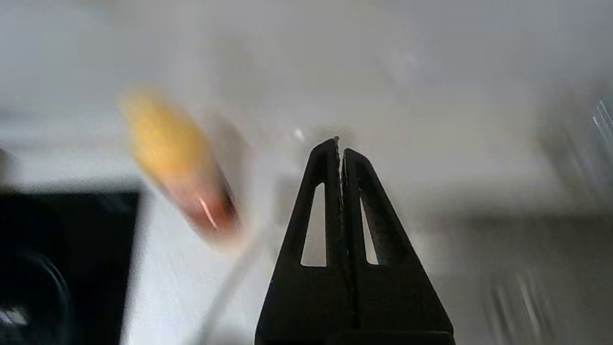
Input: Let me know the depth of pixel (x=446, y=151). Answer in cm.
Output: ~49.6 centimeters
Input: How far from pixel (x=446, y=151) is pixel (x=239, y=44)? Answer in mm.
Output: ~299 millimeters
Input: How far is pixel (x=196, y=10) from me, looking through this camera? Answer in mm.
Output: ~329 millimeters
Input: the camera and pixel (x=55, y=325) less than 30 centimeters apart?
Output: No
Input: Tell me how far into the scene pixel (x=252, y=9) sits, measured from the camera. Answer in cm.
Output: ~32.7 centimeters
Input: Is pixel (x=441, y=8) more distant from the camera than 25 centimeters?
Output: Yes
